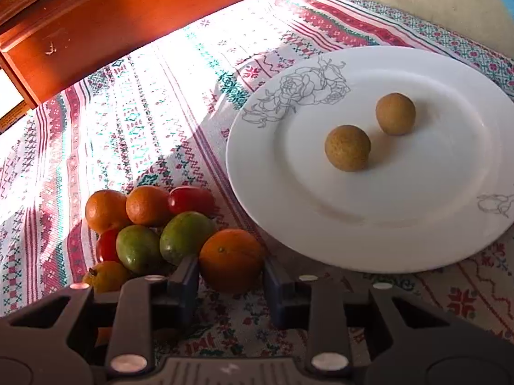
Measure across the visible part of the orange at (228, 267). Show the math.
Physical size ≈ 2.8 cm
Edge pixels: (220, 292), (241, 229)
Size in pixels = √((241 - 220)² + (292 - 229)²) = 66 px
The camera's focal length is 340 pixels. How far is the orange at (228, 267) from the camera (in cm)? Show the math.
Depth = focal length × physical size / size in pixels = 340 × 2.8 / 66 = 14.4 cm
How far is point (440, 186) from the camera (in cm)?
16.2
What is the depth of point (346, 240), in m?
0.157
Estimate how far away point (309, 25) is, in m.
0.325
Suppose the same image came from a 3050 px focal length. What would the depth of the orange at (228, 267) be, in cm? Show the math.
Depth = focal length × physical size / size in pixels = 3050 × 2.8 / 66 = 129.4 cm
